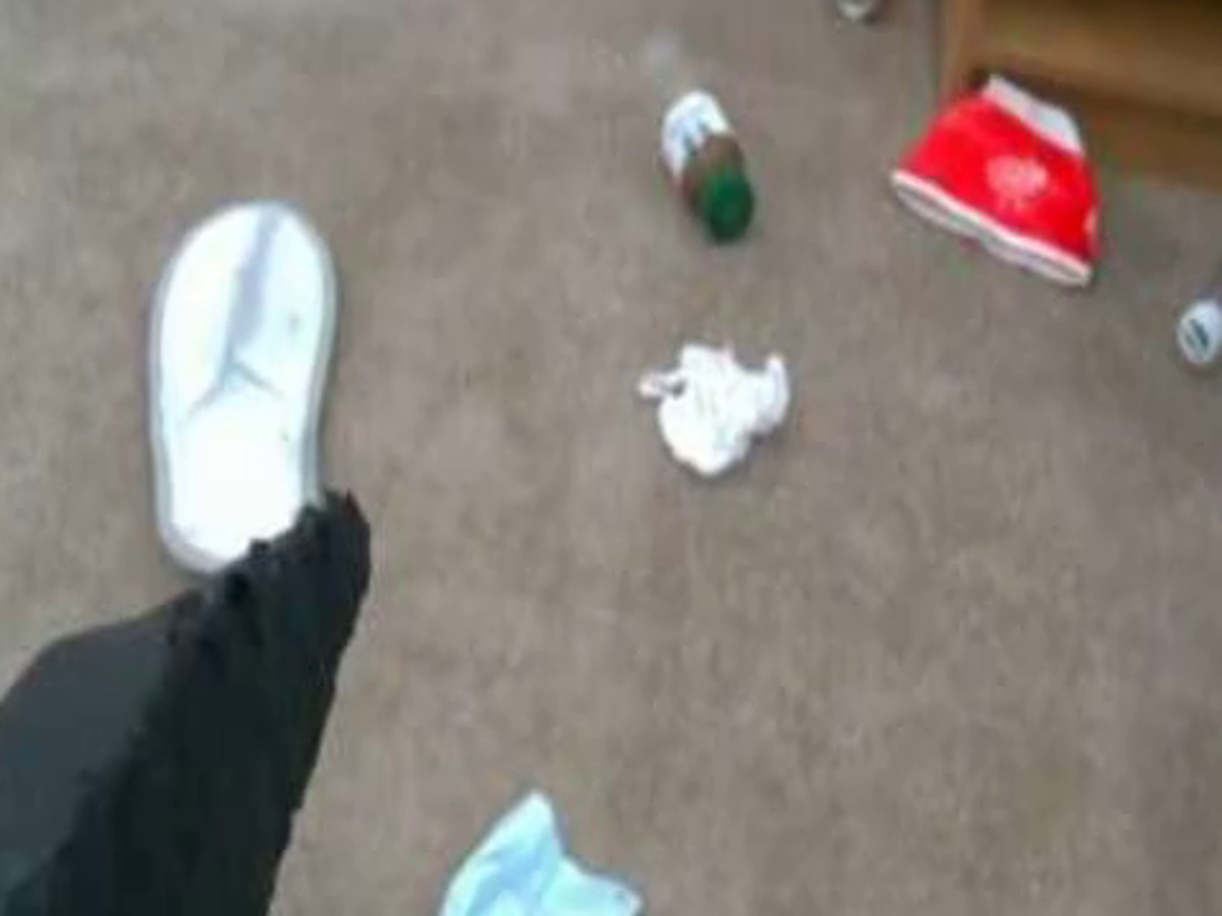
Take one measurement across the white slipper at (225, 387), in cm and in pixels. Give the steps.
Actual size ≈ 10.0 cm
Edges: (149, 387), (325, 387)
Apparent size = 325 − 149 = 176 px
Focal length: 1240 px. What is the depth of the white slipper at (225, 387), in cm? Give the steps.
Distance from the camera = focal length × actual size ÷ apparent size = 1240 × 10.0 ÷ 176 = 70.5 cm
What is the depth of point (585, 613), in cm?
70.4
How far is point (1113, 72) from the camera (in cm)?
102.0
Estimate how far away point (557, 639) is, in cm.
69.2
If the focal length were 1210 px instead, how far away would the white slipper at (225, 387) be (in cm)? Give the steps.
Distance from the camera = focal length × actual size ÷ apparent size = 1210 × 10.0 ÷ 176 = 68.8 cm
